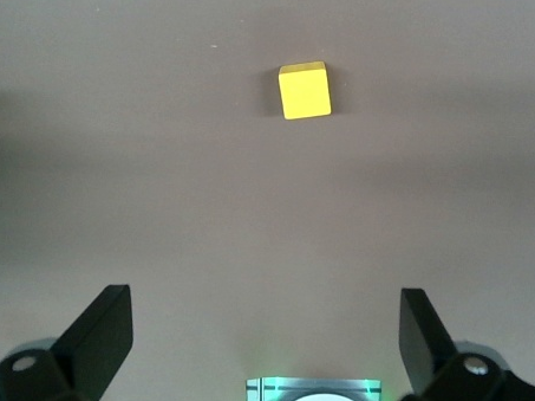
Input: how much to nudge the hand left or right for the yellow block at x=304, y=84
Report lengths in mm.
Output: right: 18
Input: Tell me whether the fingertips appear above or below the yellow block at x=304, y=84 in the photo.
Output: below
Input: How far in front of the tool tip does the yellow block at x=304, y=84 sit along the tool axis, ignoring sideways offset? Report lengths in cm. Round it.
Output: 32
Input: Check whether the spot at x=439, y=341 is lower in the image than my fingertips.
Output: yes
